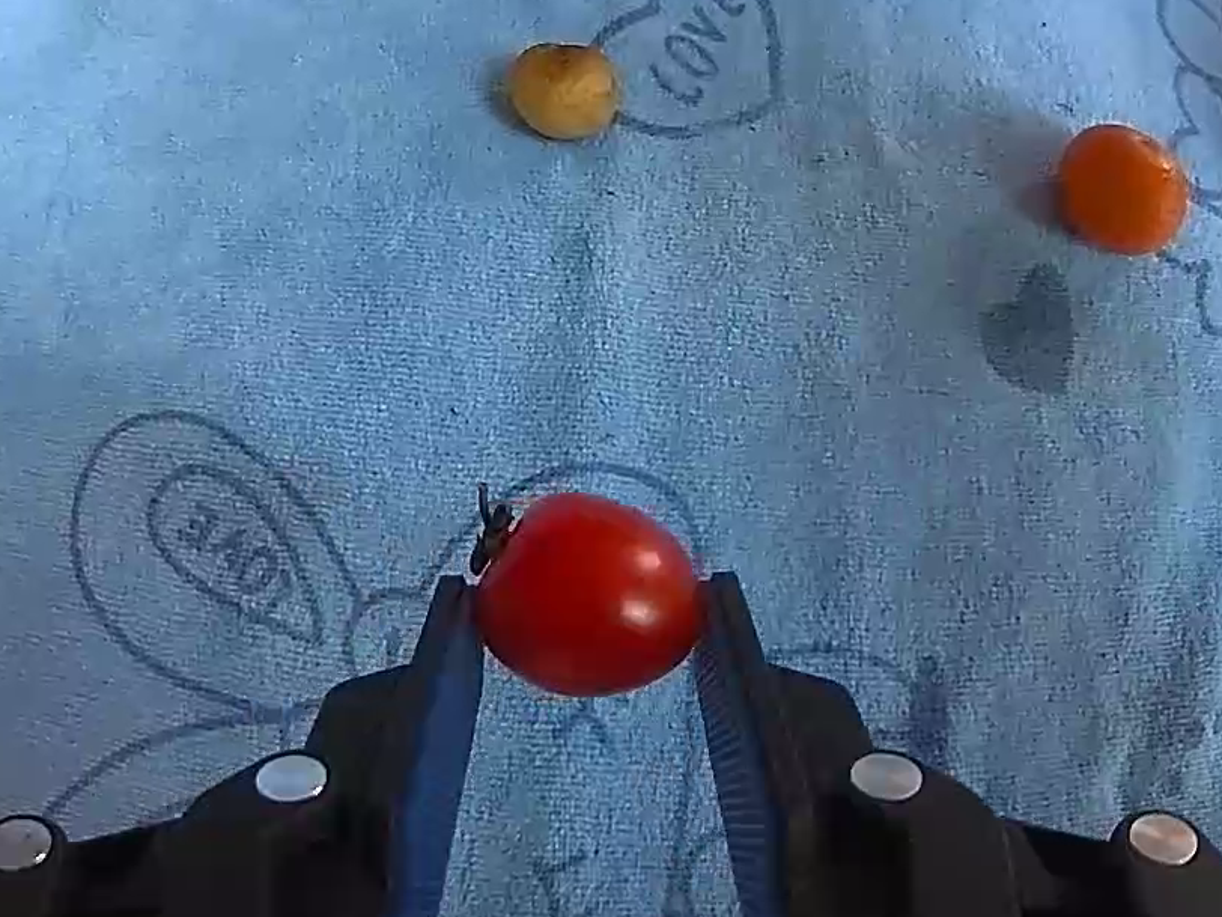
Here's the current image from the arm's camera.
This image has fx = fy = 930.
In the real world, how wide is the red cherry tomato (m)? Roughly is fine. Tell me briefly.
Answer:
0.03 m, roughly.
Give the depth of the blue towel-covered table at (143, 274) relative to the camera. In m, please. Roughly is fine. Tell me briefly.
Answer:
Somewhere near 0.22 m.
